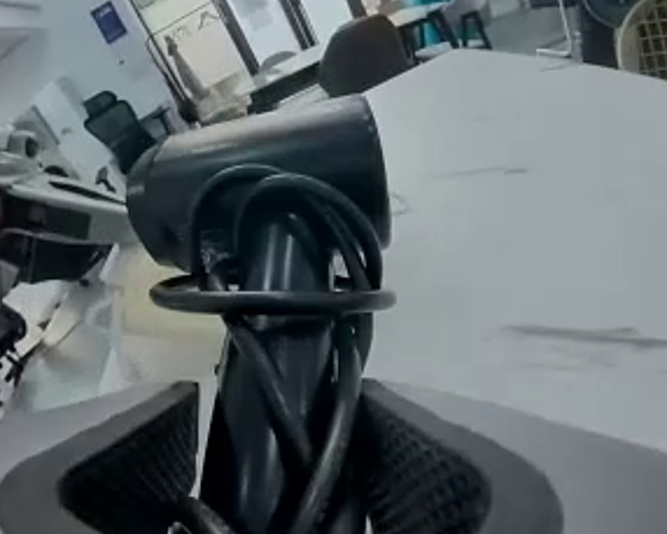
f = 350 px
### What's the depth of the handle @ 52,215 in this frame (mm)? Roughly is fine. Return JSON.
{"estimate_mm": 192}

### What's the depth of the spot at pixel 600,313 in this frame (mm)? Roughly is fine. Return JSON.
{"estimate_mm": 192}

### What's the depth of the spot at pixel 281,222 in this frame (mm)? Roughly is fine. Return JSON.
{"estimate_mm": 109}

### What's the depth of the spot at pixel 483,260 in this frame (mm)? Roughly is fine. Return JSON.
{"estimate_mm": 258}

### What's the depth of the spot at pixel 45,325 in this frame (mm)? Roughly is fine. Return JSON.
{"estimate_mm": 2267}

